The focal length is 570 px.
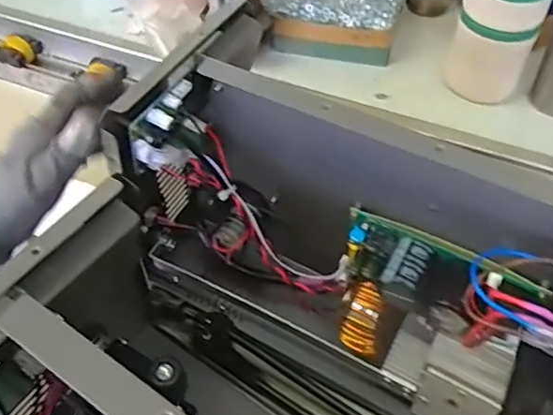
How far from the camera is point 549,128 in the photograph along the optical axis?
71.0 cm

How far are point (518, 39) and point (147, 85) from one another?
48.1 cm

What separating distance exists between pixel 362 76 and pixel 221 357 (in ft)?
1.394

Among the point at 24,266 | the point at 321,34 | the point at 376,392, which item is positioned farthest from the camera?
the point at 321,34

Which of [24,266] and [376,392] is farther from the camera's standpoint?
[376,392]

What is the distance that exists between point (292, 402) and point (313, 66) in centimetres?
45.0

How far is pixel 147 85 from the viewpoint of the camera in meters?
0.401

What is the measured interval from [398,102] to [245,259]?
13.79 inches

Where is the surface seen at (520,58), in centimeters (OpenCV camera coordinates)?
(30.4, -18.5, 68.9)

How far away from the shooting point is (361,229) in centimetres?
45.4

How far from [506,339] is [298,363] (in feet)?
0.563

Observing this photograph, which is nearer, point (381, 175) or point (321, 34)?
point (381, 175)

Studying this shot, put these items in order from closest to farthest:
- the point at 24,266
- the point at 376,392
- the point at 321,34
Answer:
the point at 24,266
the point at 376,392
the point at 321,34

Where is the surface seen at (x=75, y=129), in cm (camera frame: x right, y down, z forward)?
(-13.5, -5.3, 38.7)

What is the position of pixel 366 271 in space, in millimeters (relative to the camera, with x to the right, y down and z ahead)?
(74, 50, 476)

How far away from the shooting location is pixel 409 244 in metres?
0.431

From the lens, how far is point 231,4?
17.91 inches

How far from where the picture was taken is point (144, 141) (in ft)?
1.359

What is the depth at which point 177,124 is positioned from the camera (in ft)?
1.488

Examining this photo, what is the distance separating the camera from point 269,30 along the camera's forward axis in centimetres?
75.5

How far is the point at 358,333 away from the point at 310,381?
0.064 m

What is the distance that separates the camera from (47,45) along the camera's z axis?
87.0cm
